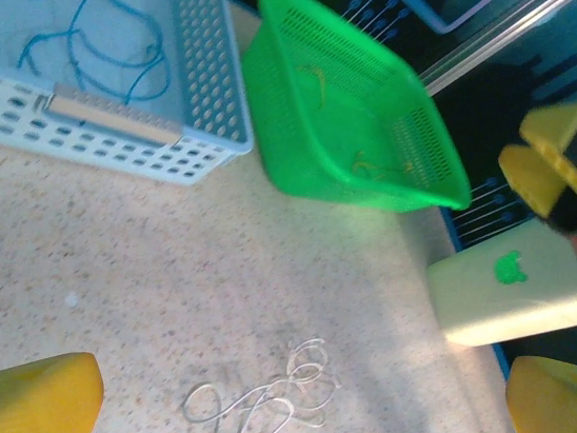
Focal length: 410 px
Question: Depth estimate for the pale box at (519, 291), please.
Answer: The pale box at (519, 291) sits about 51.0 cm away.

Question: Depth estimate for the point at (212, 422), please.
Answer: The point at (212, 422) sits about 29.4 cm away.

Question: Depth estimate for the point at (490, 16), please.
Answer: The point at (490, 16) sits about 75.2 cm away.

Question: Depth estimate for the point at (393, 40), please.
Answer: The point at (393, 40) sits about 76.1 cm away.

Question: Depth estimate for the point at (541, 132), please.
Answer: The point at (541, 132) sits about 25.5 cm away.

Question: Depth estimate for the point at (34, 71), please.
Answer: The point at (34, 71) sits about 31.7 cm away.

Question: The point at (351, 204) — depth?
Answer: Roughly 54.0 cm from the viewpoint.

